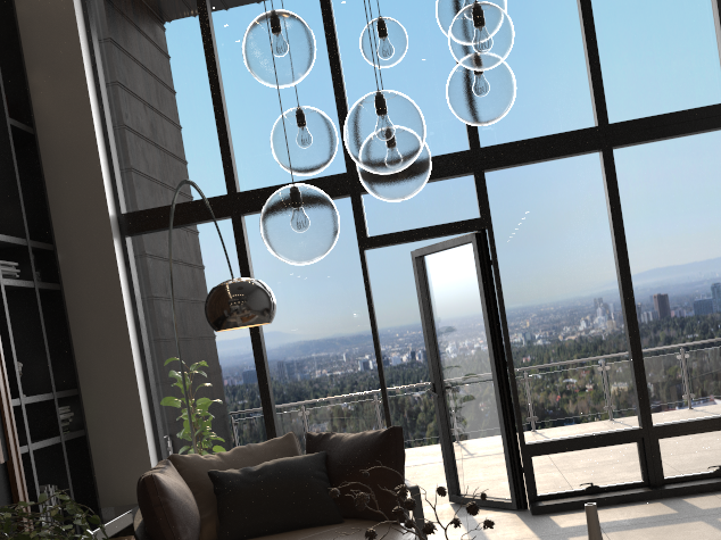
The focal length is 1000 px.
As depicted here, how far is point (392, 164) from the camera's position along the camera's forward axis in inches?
115

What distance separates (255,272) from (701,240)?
307 centimetres

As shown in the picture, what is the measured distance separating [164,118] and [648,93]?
11.0 feet

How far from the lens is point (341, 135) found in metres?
7.04

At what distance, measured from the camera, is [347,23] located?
719cm

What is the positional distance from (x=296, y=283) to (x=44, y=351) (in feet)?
5.91

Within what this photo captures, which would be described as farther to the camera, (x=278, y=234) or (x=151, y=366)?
(x=151, y=366)

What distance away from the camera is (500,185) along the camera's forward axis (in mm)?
7028

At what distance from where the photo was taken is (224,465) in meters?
5.40

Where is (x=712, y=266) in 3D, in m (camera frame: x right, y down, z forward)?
(2.37, -0.01, 6.87)

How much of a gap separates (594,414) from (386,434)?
2.32 meters

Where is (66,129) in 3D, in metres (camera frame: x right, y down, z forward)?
(-2.06, -0.98, 7.06)

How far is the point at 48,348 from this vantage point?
6529mm

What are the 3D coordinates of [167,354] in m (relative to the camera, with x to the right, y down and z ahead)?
(-1.40, 0.61, 7.18)

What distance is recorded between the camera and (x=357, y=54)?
7171 millimetres

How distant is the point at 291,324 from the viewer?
7109mm

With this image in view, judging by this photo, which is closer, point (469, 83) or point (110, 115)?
point (469, 83)

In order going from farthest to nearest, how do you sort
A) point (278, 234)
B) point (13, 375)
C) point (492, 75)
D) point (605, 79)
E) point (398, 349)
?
point (398, 349) → point (605, 79) → point (13, 375) → point (492, 75) → point (278, 234)

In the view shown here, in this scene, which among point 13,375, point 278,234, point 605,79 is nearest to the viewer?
point 278,234

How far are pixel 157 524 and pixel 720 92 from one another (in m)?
4.74

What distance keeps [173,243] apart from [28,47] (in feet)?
5.50

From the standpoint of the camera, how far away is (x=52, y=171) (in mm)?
7053
